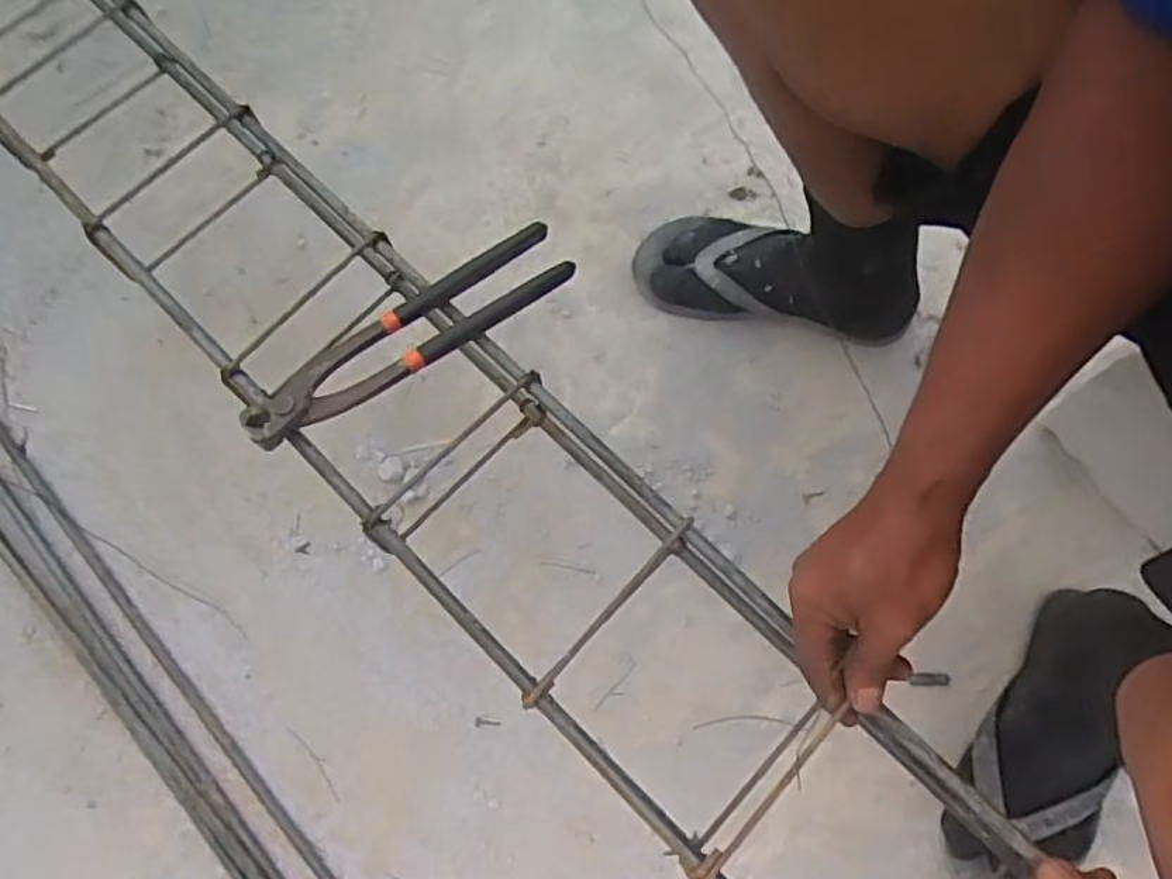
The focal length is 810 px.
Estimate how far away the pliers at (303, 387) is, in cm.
50.5
